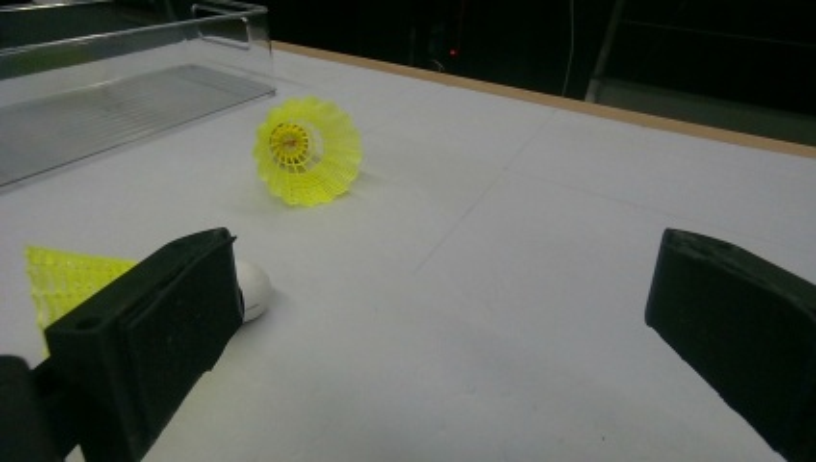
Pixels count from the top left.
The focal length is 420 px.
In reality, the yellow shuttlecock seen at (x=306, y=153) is 63 millimeters wide.
